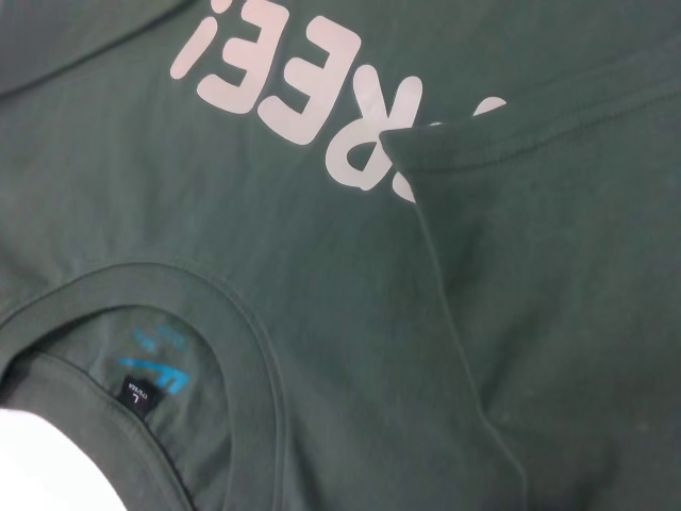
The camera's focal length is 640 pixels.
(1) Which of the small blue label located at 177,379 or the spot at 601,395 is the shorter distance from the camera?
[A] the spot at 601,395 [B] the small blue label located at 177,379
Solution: A
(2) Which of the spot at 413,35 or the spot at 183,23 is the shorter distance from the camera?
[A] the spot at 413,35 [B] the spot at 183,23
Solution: A
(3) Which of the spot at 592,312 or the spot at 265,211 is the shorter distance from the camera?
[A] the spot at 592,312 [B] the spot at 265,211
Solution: A
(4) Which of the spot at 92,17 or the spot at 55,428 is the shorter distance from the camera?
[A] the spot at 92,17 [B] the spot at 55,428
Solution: B
